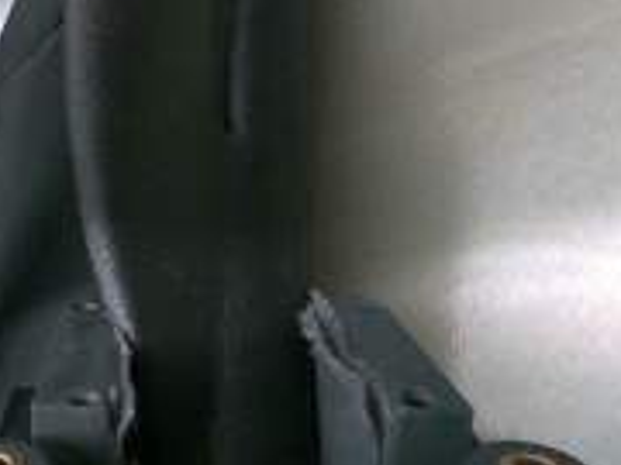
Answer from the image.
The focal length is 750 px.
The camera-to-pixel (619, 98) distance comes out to 14.5 centimeters.
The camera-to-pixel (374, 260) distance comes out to 15.5 centimeters.
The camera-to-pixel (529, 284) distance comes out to 13.6 centimeters.
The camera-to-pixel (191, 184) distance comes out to 8.9 centimeters.
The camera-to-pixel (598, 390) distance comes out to 12.2 centimeters.
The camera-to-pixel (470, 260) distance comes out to 14.3 centimeters.
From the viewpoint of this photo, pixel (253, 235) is 9.2 centimeters away.
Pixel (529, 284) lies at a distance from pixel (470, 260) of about 1.2 centimeters.
